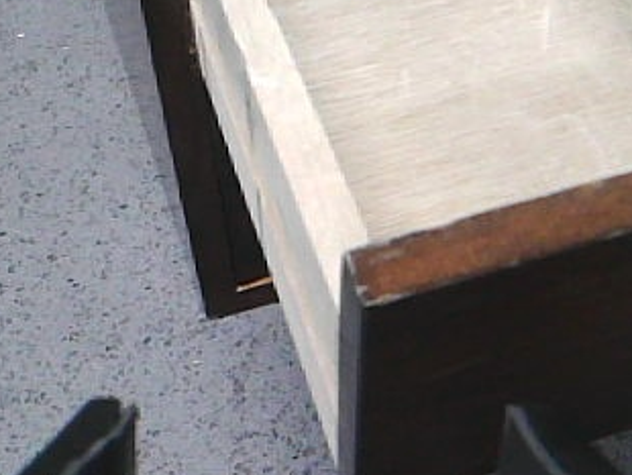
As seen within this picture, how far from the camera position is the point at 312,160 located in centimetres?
17.3

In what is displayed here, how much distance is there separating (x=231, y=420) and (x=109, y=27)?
0.207 m

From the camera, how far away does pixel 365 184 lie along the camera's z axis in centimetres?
24.4

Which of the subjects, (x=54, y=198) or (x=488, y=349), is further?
(x=54, y=198)

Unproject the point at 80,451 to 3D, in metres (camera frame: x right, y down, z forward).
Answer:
(-0.022, 0.020, 0.097)

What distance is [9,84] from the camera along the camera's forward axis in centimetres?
43.2

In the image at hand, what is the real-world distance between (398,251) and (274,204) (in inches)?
2.30

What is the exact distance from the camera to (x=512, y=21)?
0.907 ft

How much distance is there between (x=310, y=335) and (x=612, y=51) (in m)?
0.132

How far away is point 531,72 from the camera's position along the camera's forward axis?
0.265 meters

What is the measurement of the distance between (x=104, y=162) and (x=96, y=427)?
0.311m

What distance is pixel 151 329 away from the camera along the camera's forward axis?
35.5 cm

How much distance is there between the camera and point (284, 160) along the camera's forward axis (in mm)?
173

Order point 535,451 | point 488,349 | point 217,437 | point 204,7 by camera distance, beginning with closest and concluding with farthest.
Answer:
point 535,451
point 488,349
point 204,7
point 217,437

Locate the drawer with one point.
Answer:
[278, 127]

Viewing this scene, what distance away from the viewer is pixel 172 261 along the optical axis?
372mm

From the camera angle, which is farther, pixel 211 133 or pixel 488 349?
pixel 211 133

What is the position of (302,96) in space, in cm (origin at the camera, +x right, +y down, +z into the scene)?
(-0.2, -2.6, 18.2)
